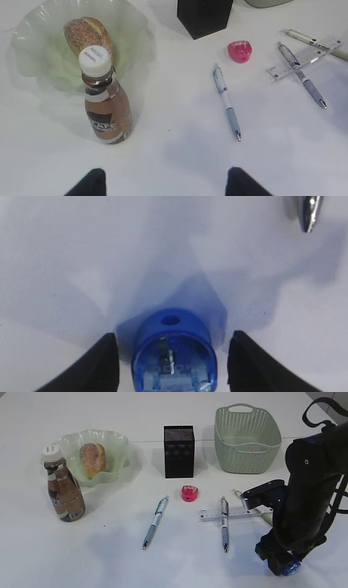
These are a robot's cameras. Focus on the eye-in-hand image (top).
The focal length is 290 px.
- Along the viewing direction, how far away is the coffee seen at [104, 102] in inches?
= 13.4
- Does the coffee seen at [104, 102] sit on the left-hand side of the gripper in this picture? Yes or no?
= yes
